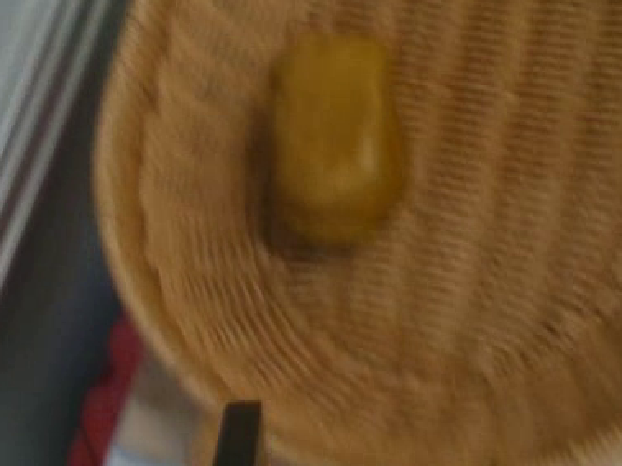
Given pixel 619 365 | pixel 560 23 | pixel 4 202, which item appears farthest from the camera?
pixel 4 202

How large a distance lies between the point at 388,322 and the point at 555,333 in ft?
0.224

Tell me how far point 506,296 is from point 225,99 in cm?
15.5

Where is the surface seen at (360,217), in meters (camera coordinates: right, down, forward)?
(0.020, -0.006, 0.408)

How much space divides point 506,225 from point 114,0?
26.1cm

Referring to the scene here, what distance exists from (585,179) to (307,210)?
0.389ft

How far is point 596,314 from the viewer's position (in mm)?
404

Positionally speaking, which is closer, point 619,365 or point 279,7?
point 619,365

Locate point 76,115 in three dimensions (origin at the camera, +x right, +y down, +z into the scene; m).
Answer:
(-0.129, -0.064, 0.545)

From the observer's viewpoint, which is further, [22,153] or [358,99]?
[22,153]

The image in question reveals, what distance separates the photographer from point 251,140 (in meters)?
0.456

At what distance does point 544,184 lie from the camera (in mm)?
423

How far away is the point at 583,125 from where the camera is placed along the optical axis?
42.7 cm

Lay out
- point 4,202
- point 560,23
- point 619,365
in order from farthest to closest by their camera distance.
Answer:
1. point 4,202
2. point 560,23
3. point 619,365

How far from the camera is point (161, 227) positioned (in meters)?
0.424

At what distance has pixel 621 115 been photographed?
0.425 metres

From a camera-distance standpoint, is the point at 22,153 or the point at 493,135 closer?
the point at 493,135

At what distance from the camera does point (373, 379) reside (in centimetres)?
41.3

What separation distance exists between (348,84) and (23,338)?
0.815ft

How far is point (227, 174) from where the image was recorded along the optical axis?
45.0cm

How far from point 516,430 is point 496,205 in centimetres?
10.0

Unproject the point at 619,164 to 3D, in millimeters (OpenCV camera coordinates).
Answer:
(129, -28, 419)

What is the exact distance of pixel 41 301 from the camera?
54.7 cm
